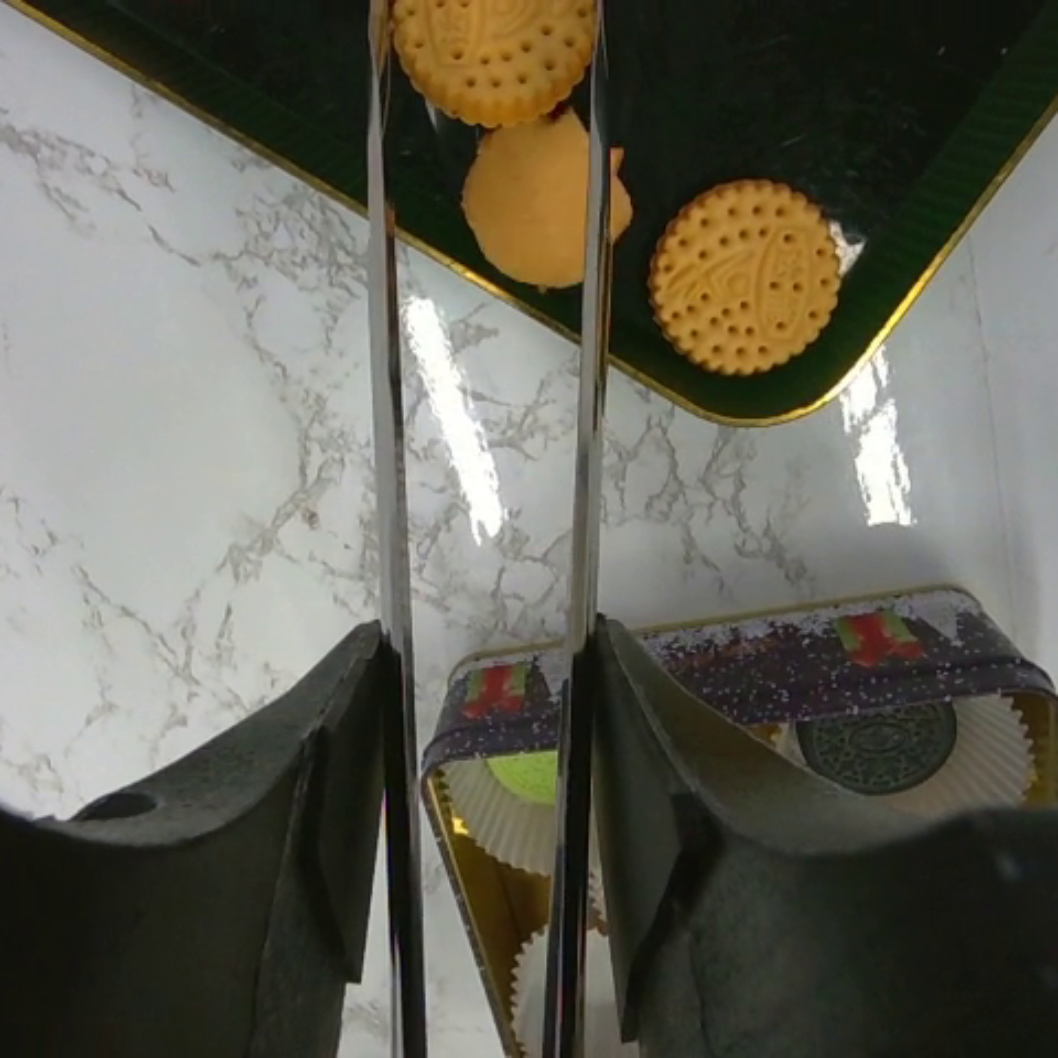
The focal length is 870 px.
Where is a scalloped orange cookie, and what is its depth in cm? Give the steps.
Pixel: (741, 285)
Opposite edges: (676, 346), (815, 207)
Apparent span = sqrt((815 - 676)^2 + (346 - 207)^2) = 197 px
Physical span ≈ 4.7 cm
Distance from the camera = focal length * physical span / apparent span = 870 * 4.7 / 197 = 20.8 cm
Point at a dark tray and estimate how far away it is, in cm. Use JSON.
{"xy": [889, 109], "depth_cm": 21.1}
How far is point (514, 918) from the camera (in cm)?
30.7
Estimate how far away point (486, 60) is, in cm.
19.7
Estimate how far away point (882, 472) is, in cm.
24.9
